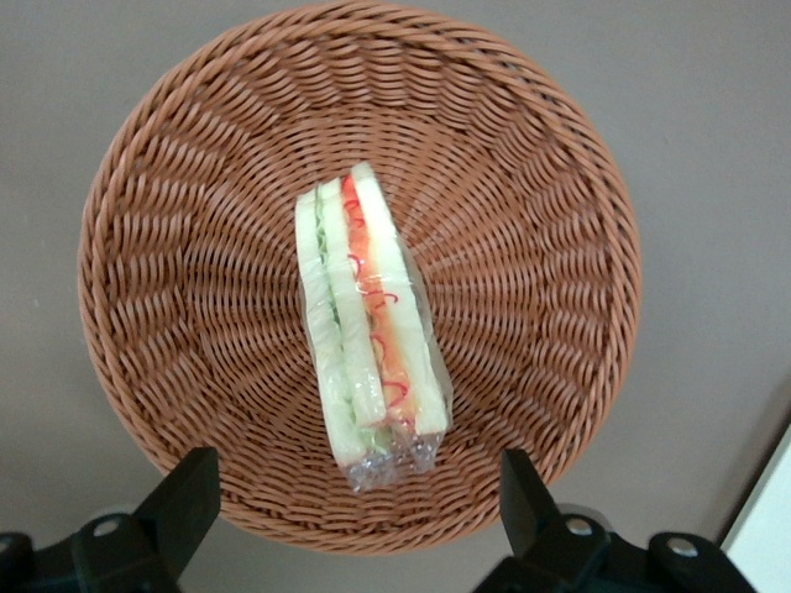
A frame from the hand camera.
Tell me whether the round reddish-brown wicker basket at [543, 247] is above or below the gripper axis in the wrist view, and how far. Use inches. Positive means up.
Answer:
2.5
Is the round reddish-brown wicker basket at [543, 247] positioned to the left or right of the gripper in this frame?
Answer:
right
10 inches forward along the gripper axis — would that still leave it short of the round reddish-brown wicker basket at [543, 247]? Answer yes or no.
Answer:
No
